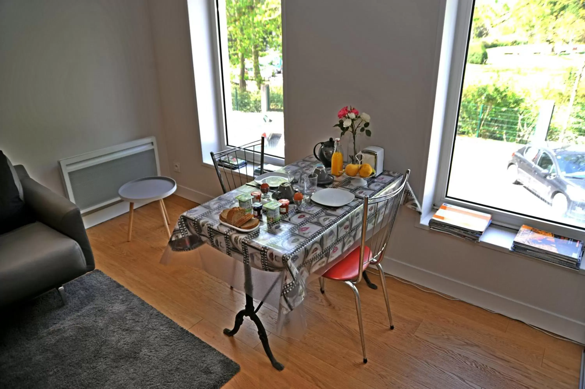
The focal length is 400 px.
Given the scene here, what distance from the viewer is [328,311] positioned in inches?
93.2

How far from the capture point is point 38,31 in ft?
9.19

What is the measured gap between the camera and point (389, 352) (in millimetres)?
2078

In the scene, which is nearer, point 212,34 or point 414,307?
point 414,307

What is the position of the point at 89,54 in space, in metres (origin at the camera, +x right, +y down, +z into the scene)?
(-1.58, -1.10, 3.11)

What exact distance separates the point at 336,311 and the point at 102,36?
2747 millimetres

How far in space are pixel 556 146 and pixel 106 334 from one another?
2.66m

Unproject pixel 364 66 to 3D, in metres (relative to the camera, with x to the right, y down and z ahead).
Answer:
(0.43, -0.76, 2.37)

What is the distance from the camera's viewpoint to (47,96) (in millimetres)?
2941

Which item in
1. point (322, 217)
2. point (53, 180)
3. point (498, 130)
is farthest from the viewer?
point (53, 180)

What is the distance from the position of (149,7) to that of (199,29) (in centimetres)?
53

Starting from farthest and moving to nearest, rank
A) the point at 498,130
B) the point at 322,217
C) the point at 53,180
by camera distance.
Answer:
1. the point at 53,180
2. the point at 498,130
3. the point at 322,217

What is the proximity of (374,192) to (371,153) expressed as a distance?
0.32m

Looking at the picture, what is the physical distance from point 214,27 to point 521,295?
2.94 m

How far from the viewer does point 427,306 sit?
7.85 ft

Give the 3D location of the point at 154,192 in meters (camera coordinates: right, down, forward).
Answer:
(-1.05, -0.02, 3.04)

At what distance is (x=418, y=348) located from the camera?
2098mm

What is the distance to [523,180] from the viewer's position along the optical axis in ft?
7.41

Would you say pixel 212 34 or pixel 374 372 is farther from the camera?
pixel 212 34

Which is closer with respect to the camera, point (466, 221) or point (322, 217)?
point (322, 217)

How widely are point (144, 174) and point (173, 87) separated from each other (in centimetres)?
84

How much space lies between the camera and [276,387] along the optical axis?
1.90m

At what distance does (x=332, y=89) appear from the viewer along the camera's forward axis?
8.34 ft
